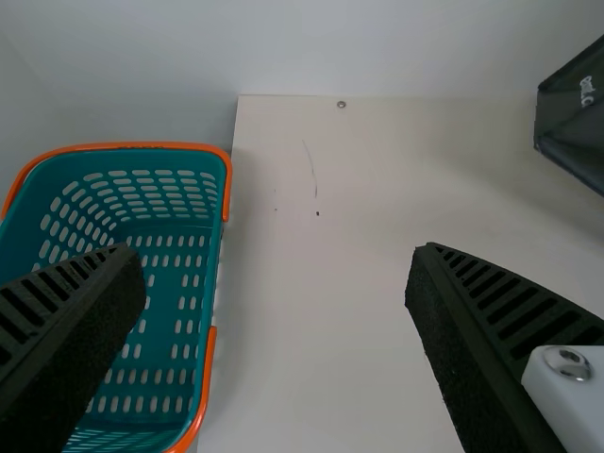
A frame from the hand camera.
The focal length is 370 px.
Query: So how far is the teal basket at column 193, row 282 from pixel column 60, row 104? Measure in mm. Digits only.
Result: 388
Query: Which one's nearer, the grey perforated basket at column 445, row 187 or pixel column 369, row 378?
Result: Not in frame.
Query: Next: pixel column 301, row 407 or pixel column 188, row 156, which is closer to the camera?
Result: pixel column 301, row 407
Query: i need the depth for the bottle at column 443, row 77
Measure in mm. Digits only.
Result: No bottle visible.
